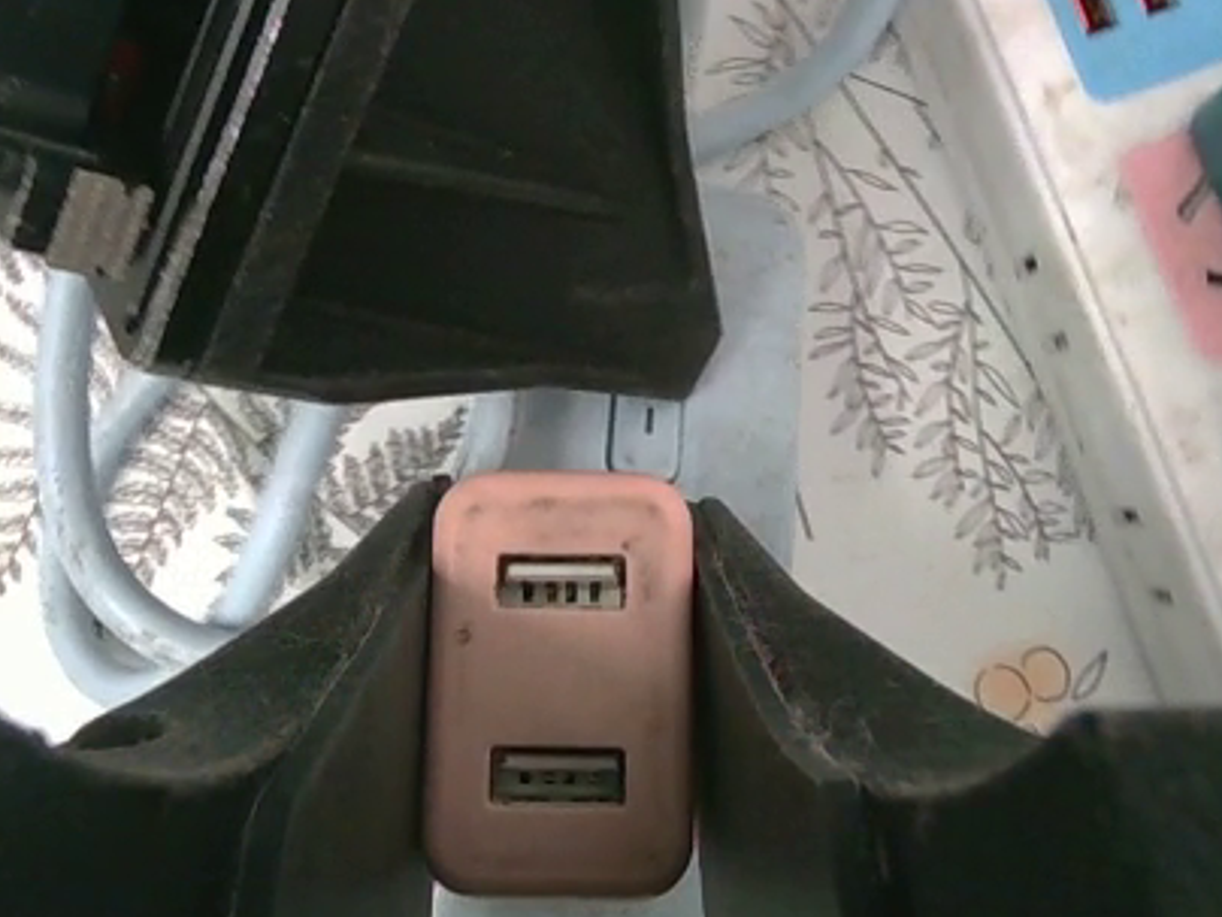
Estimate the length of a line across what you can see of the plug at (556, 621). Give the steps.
Actual size ≈ 3.9 cm
Edges: (556, 473), (556, 894)
Size in pixels = 894 - 473 = 421 px
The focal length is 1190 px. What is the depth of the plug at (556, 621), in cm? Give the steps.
Depth = focal length × actual size / size in pixels = 1190 × 3.9 / 421 = 11.0 cm
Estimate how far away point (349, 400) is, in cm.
11.9
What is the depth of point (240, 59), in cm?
9.6
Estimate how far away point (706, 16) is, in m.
0.211
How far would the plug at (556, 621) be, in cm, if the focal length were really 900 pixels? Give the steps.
Depth = focal length × actual size / size in pixels = 900 × 3.9 / 421 = 8.3 cm
